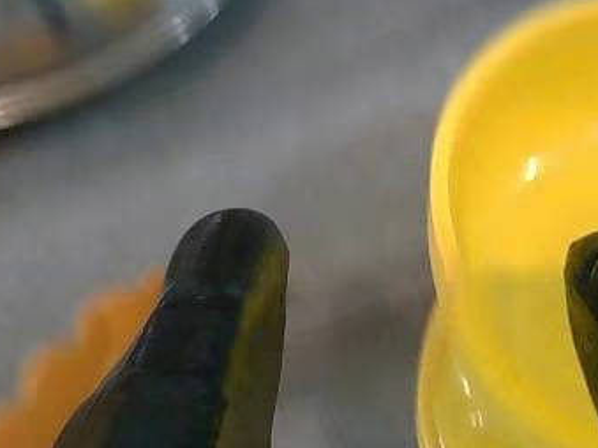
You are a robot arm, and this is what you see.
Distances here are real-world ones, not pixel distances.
distance from the point at (55, 59) to the point at (381, 34) is roughly 9.5 cm
Between the point at (397, 353) and the point at (381, 34), the one that comes first in depth is the point at (397, 353).
Between the point at (161, 337) and the point at (13, 274), the greater distance from the camera belongs to the point at (13, 274).
The camera sees the point at (374, 355) at a depth of 17.6 cm.
The point at (367, 64) is at a depth of 21.7 cm.
In this image, the depth of the point at (55, 59) is roughly 18.4 cm.
The distance separating the point at (13, 274) and the point at (397, 353) is roughly 10.0 cm.
